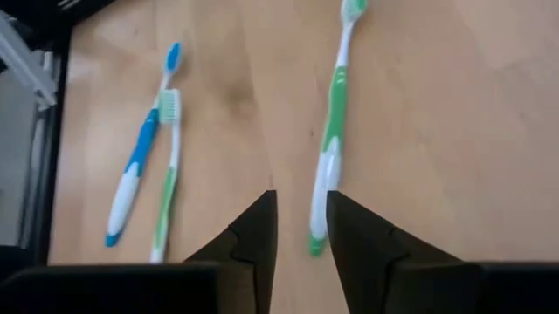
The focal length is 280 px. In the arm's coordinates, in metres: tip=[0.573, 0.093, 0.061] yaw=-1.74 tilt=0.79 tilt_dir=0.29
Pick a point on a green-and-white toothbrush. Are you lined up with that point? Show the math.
Green-and-white toothbrush: at (328, 169)
Where the gripper would land if lowered vertically: (342, 219)
Error right in the image: about -0.005 m
Error up in the image: about 0.030 m
Image right, in the arm's axes = (cos(yaw), sin(yaw)) = (cos(-1.74), sin(-1.74)) = (-0.168, -0.986)
Image up, in the arm's axes = (-sin(yaw), cos(yaw)) = (0.986, -0.168)
Move = error right * image right + error up * image up = -0.005 * (-0.168, -0.986) + 0.030 * (0.986, -0.168) = (0.030, 0.000) m
Goal = tip + move = (0.573, 0.093) + (0.030, 0.000) = (0.603, 0.093) m
Distance to move = sqrt(0.030^2 + 0.000^2) = 0.030 m
Lined up (within 0.02 m)? 0.030 >= 0.02, so no
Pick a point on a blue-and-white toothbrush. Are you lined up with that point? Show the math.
Blue-and-white toothbrush: at (123, 201)
Where the gripper would land if lowered vertically: (342, 219)
Error right in the image: about -0.178 m
Error up in the image: about 0.020 m
Image right, in the arm's axes = (cos(yaw), sin(yaw)) = (cos(-1.74), sin(-1.74)) = (-0.168, -0.986)
Image up, in the arm's axes = (-sin(yaw), cos(yaw)) = (0.986, -0.168)
Move = error right * image right + error up * image up = -0.178 * (-0.168, -0.986) + 0.020 * (0.986, -0.168) = (0.050, 0.172) m
Goal = tip + move = (0.573, 0.093) + (0.050, 0.172) = (0.623, 0.265) m
Distance to move = sqrt(0.050^2 + 0.172^2) = 0.179 m
Lined up (within 0.02 m)? 0.179 >= 0.02, so no
